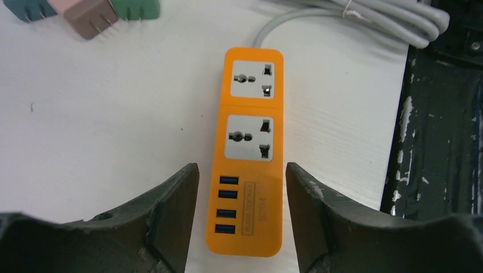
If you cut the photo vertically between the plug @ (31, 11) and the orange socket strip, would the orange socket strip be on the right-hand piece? yes
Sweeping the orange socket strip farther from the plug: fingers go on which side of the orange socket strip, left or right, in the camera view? left
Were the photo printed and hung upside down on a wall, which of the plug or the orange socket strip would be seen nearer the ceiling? the orange socket strip
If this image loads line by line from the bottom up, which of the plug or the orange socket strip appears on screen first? the orange socket strip
